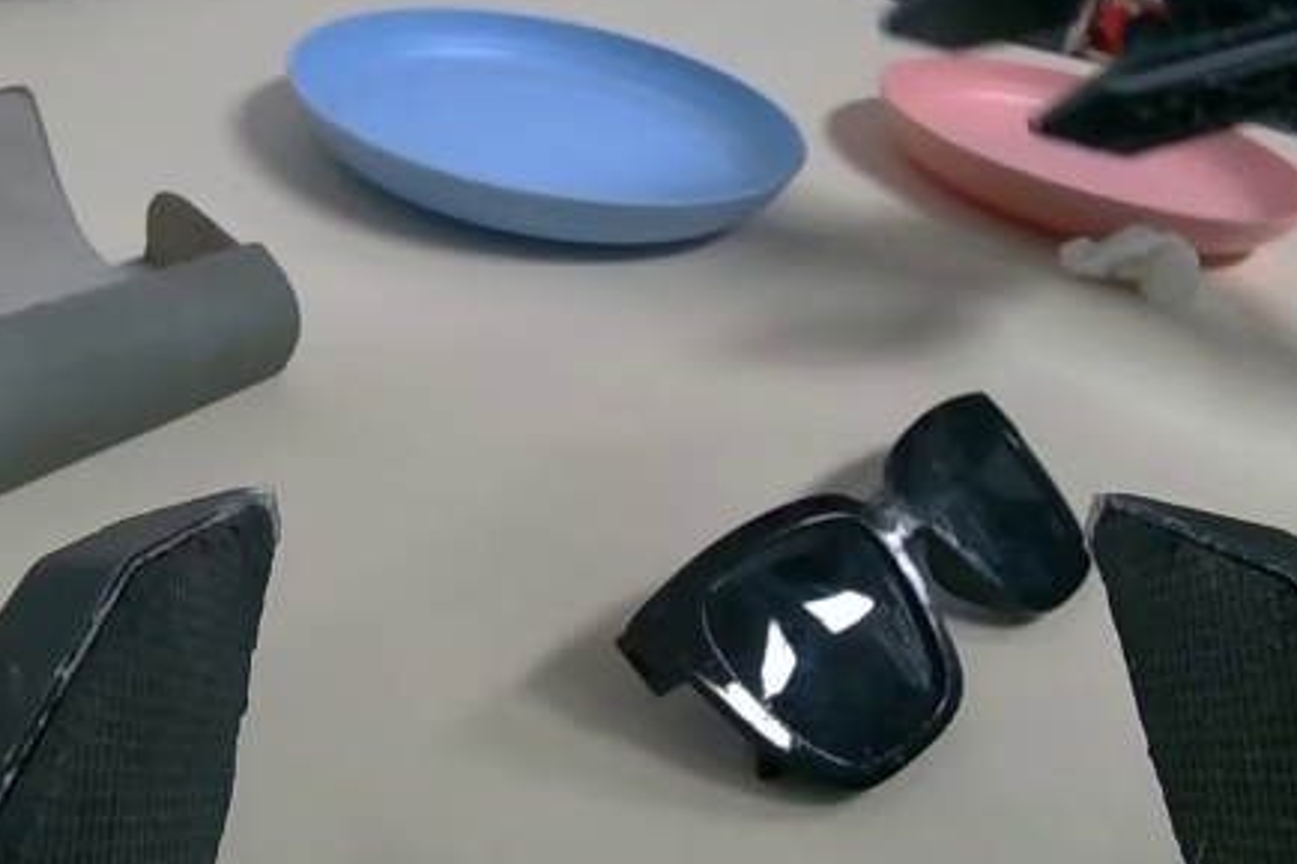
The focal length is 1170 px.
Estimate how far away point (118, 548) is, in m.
0.079
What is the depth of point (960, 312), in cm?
38.1
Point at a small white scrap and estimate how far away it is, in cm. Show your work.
Pixel: (1128, 258)
Endpoints: (1082, 239), (1200, 282)
Span in pixels = √((1200 − 1082)² + (282 − 239)²) = 126 px
True span ≈ 4.3 cm
Distance = focal length × true span / span in pixels = 1170 × 4.3 / 126 = 39.9 cm
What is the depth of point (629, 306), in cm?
34.6
